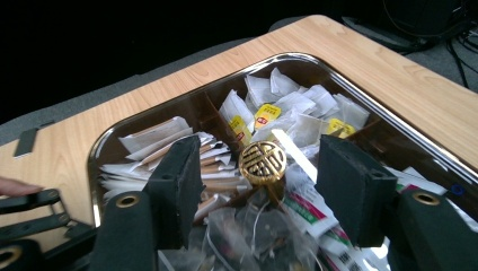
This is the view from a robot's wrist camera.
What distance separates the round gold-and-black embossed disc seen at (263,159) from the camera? 16.8 cm
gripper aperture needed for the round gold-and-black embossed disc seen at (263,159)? 3.1 cm
